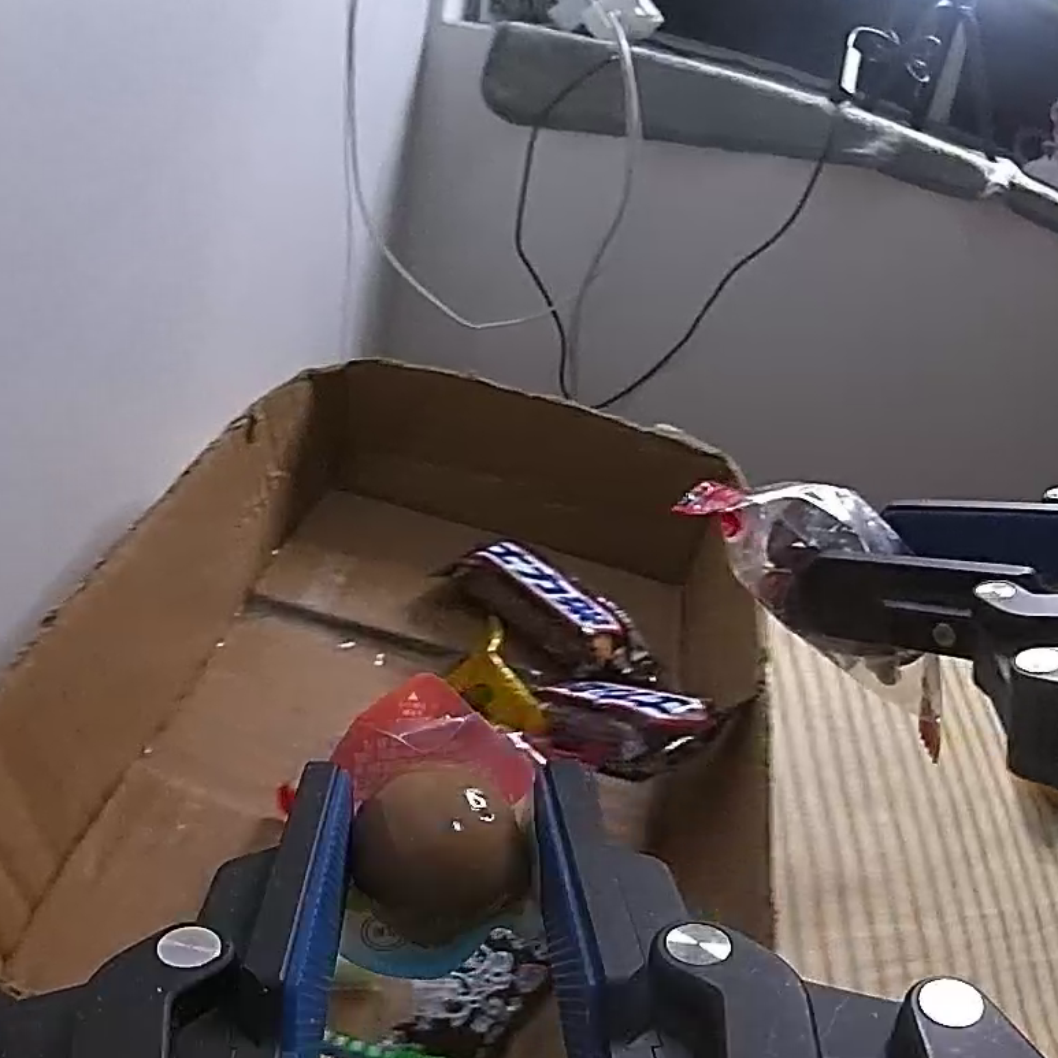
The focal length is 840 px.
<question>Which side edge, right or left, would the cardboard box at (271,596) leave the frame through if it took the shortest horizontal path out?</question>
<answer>left</answer>
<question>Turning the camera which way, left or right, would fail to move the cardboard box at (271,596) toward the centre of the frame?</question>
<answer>right</answer>
